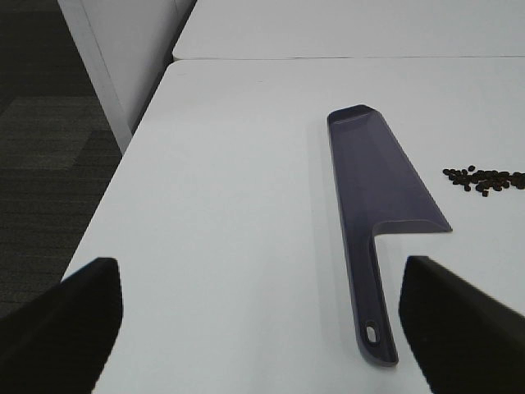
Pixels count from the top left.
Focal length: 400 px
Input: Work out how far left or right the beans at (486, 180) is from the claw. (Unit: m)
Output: right by 0.262 metres
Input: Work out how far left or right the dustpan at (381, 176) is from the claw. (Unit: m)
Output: right by 0.147 metres
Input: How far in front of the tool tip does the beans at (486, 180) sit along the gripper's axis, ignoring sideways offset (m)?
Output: about 0.329 metres
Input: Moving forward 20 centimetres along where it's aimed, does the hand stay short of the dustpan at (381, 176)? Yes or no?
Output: yes
